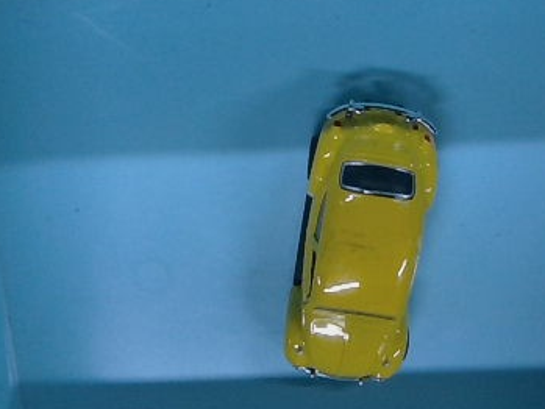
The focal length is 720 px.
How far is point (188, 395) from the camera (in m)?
0.30
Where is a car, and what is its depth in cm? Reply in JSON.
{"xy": [374, 156], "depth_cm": 24.5}
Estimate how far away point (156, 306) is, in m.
0.29
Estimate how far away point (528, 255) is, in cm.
28.4
